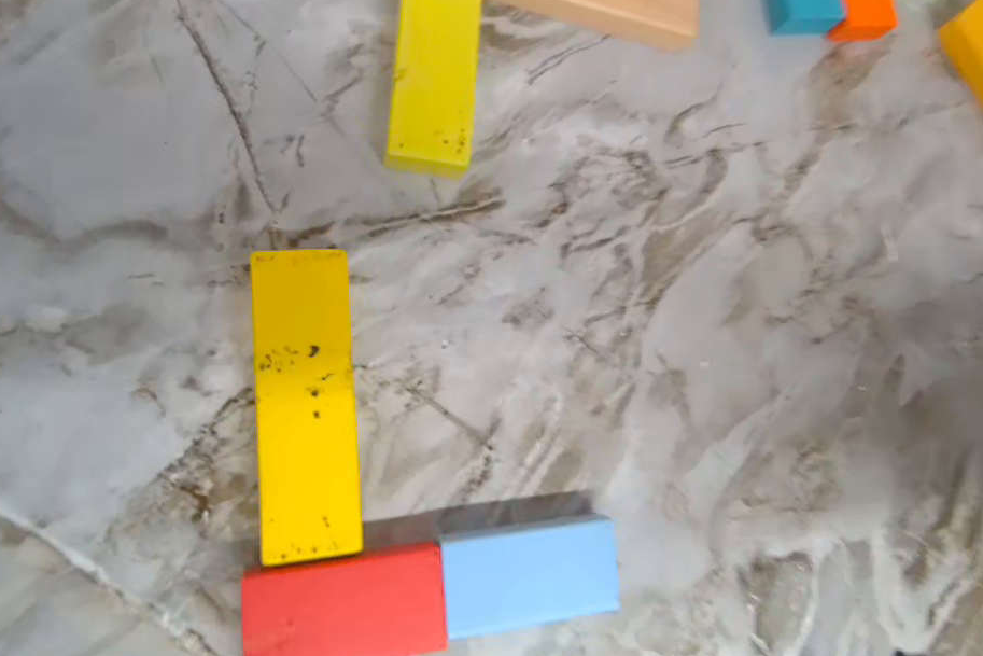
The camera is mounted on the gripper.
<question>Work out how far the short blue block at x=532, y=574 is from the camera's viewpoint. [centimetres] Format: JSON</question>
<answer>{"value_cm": 23.7}</answer>
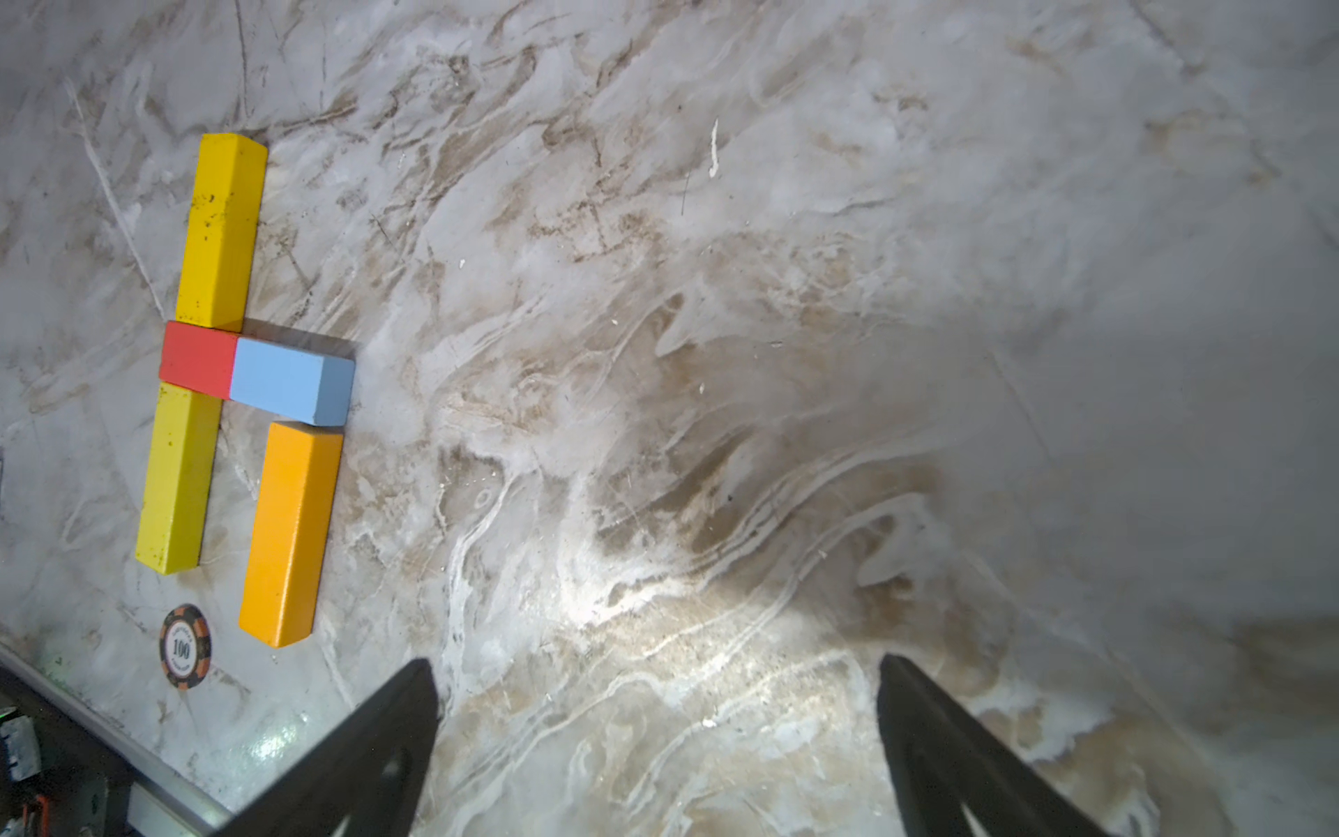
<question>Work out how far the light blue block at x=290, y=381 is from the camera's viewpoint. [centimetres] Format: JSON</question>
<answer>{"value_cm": 20.7}</answer>
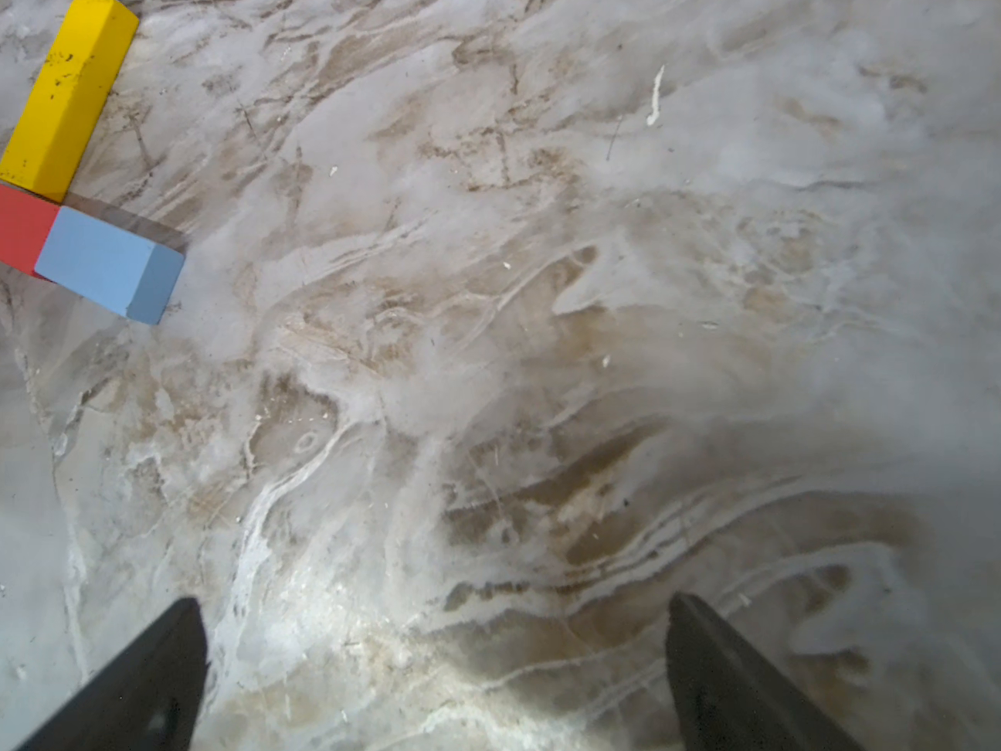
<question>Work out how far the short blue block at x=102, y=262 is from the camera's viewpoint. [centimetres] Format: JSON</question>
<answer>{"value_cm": 20.0}</answer>
